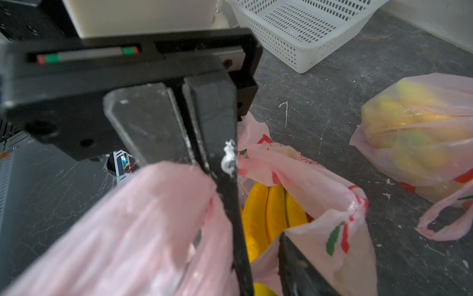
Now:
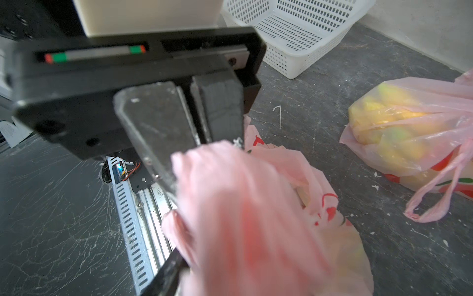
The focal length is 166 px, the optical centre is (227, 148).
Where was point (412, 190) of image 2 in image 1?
[429, 202]
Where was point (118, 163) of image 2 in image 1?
[123, 155]
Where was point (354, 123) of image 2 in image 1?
[367, 124]
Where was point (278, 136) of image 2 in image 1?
[283, 135]
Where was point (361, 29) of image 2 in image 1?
[385, 18]
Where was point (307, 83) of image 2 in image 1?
[318, 78]
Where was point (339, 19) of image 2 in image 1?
[359, 7]
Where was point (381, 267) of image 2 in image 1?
[386, 282]
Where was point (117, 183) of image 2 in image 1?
[120, 174]
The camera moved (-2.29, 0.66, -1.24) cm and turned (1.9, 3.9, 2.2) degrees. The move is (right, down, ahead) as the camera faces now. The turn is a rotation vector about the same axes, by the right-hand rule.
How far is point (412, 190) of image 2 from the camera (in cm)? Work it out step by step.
In image 1: (429, 202)
Lens distortion: small
Without the rotation = (429, 202) rotated by (-1.9, -3.9, -2.2) degrees = (407, 197)
Parallax in y = 197 − 190 = 7 px, too small to triangulate
Depth ≈ 30.3 cm
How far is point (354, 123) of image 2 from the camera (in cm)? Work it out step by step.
In image 1: (367, 124)
Lens distortion: small
Without the rotation = (367, 124) rotated by (-1.9, -3.9, -2.2) degrees = (347, 126)
Parallax in x = 347 − 354 = -7 px, too small to triangulate
Depth ≈ 31.1 cm
